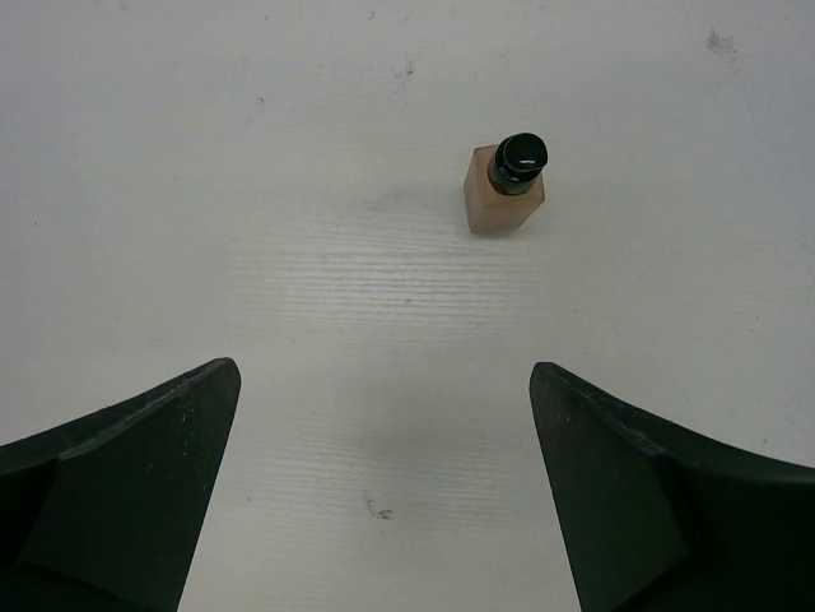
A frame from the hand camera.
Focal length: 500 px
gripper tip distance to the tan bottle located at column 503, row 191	4.8 inches
